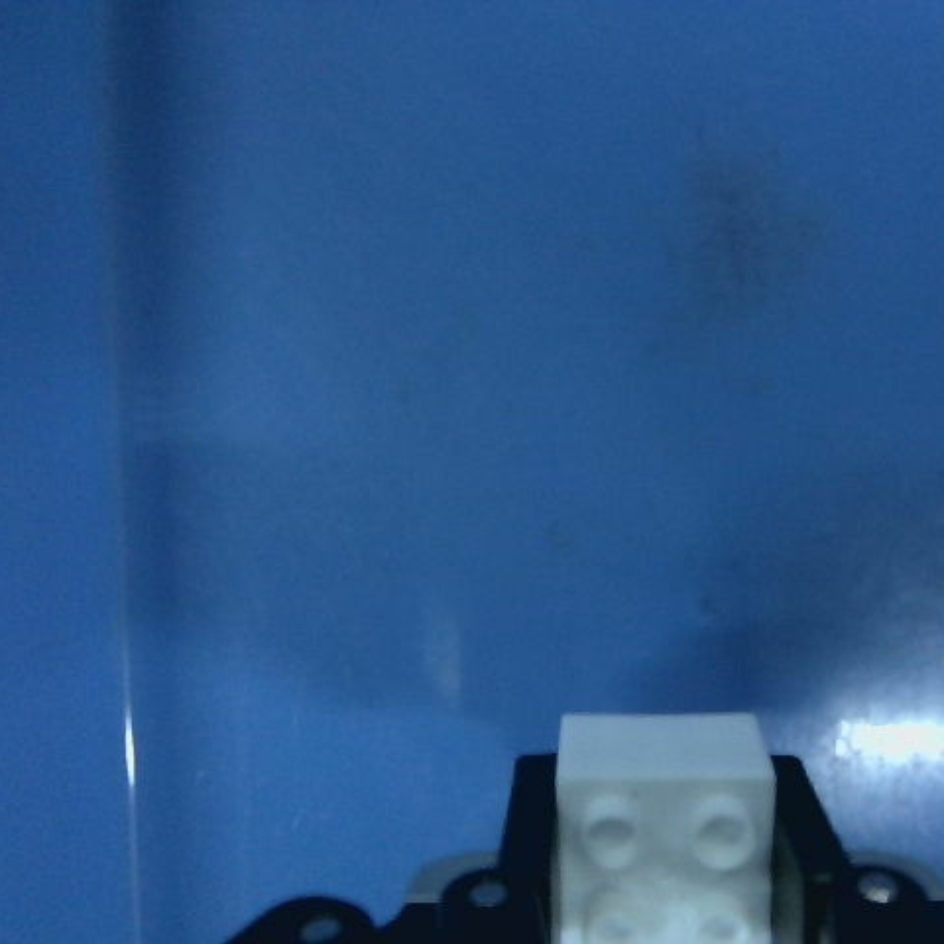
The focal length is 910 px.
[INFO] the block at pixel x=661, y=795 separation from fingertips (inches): 1.3
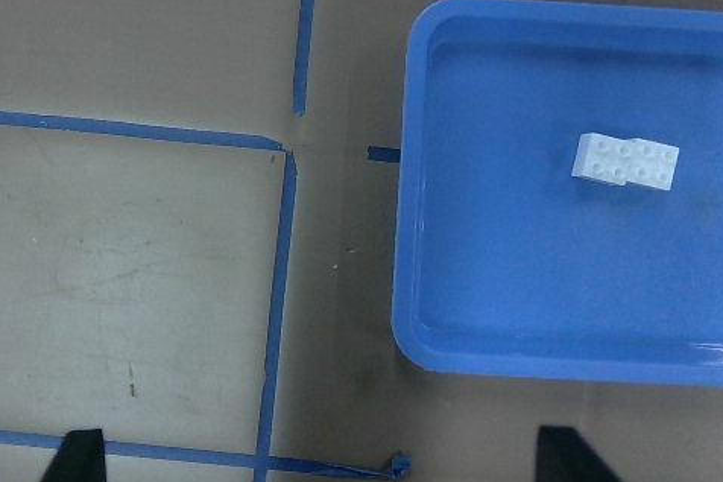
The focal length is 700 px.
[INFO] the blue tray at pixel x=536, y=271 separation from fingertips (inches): 16.1
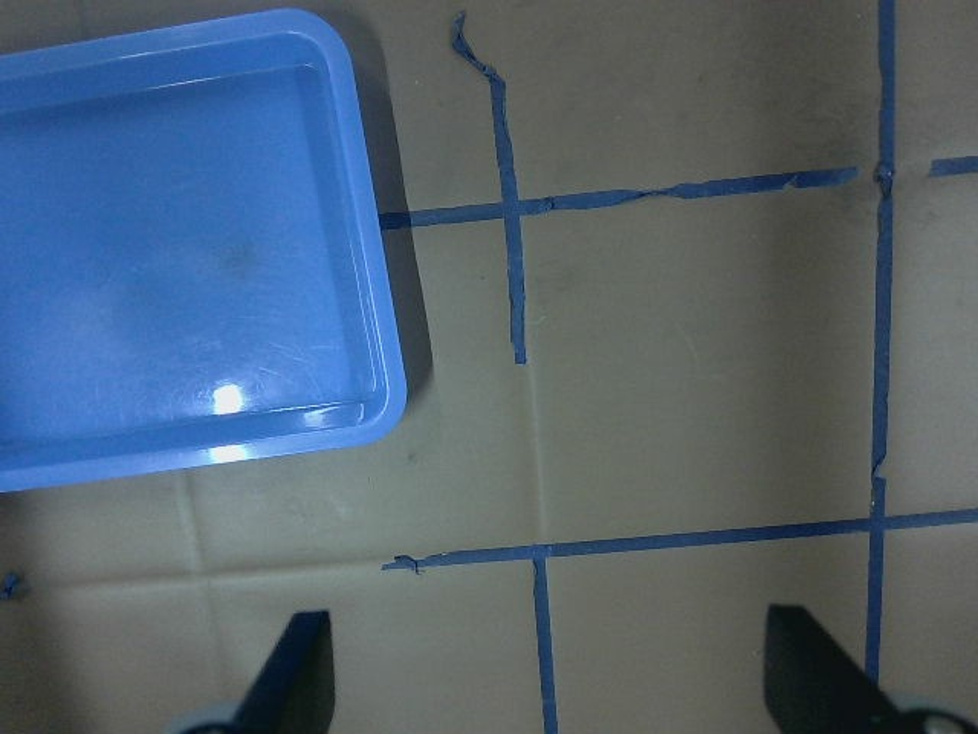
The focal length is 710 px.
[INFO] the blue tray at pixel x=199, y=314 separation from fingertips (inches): 15.2
